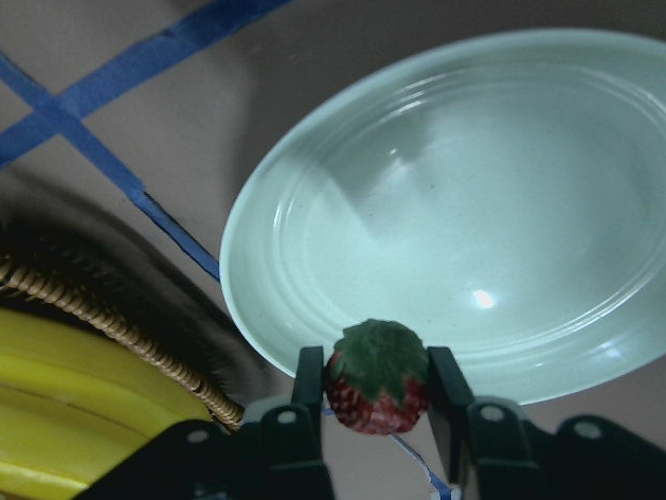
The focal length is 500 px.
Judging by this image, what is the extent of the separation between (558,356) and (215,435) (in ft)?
0.63

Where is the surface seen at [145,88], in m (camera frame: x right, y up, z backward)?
(-0.058, 0.050, -0.153)

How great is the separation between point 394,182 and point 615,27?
0.08 m

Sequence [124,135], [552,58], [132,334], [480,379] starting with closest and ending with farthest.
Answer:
[552,58] < [124,135] < [132,334] < [480,379]

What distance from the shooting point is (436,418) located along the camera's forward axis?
133 mm

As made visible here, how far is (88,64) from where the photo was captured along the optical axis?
148 mm

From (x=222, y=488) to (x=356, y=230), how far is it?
0.356 ft

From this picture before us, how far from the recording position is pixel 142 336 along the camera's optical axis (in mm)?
195

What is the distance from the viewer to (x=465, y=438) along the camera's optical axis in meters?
0.10

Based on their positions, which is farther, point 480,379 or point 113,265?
point 480,379

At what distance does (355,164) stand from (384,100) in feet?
0.10

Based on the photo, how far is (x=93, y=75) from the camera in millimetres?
150

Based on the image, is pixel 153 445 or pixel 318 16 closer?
pixel 153 445

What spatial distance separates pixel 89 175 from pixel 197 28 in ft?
0.24

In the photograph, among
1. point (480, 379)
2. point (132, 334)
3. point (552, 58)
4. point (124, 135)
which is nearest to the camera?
point (552, 58)

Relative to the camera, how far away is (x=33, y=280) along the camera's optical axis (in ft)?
0.56

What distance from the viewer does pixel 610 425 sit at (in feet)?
0.34

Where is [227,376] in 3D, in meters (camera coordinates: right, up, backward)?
(-0.060, -0.072, -0.283)

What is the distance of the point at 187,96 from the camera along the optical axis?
155 millimetres

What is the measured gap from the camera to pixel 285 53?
0.14m

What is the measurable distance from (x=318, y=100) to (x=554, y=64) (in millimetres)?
68

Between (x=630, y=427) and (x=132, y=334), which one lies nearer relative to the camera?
(x=132, y=334)

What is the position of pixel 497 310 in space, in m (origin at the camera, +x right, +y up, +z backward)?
(0.076, -0.028, -0.227)
